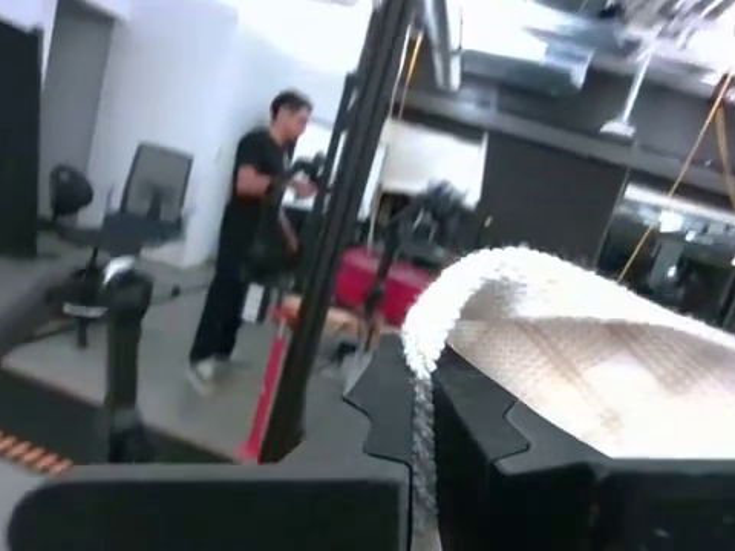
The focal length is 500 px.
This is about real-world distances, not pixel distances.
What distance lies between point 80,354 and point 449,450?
2999 mm

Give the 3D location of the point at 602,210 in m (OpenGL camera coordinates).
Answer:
(2.036, 0.563, -4.253)

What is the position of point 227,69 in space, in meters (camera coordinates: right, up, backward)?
(-1.090, 1.605, -3.887)

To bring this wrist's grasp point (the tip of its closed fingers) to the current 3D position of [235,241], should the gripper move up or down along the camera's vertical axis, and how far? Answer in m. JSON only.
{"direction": "up", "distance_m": 0.184}

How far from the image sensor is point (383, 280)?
84.17 inches

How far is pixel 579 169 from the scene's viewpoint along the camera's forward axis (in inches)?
166.21

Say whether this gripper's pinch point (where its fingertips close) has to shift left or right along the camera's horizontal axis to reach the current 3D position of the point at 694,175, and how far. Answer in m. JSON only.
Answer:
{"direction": "right", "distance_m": 2.552}

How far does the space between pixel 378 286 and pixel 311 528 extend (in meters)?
2.092

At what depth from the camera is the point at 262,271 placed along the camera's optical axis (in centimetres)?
234.3

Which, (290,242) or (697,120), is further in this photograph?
(697,120)

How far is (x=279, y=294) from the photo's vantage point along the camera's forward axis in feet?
7.478

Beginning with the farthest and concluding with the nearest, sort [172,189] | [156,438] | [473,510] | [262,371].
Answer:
[172,189]
[262,371]
[156,438]
[473,510]

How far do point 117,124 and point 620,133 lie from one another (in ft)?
13.471

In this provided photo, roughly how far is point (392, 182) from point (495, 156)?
0.942 metres

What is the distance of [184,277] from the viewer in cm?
414.3

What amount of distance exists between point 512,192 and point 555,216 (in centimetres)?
42.9

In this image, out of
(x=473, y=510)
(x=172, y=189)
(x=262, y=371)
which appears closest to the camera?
(x=473, y=510)

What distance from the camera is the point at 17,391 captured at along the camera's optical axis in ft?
7.170

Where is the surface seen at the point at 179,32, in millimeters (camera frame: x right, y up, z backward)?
(-1460, 1891, -3881)

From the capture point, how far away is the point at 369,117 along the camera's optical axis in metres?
0.663

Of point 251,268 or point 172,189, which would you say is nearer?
point 251,268

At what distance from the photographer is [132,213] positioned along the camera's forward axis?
3.714m

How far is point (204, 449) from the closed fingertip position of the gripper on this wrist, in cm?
227.5

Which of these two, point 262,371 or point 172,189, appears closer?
point 262,371

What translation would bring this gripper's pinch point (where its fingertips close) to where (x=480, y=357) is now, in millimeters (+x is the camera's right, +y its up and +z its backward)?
(13, -1, -7)

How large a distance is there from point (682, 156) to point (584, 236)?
0.956m

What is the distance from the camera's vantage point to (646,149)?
12.811ft
